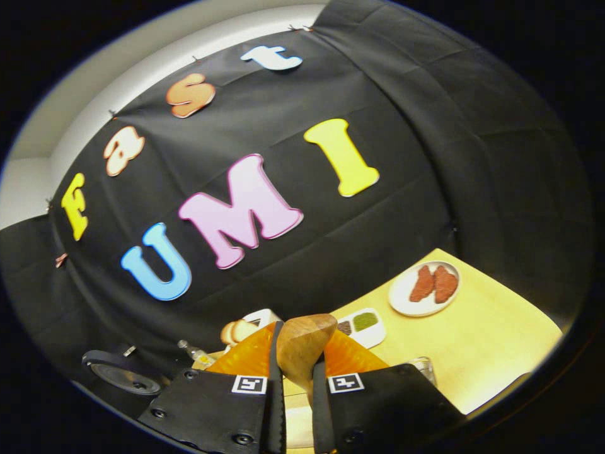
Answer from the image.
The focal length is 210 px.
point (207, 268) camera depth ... 0.668 metres
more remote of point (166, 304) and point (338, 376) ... point (166, 304)
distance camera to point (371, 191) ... 0.703 metres
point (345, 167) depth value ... 0.686 metres
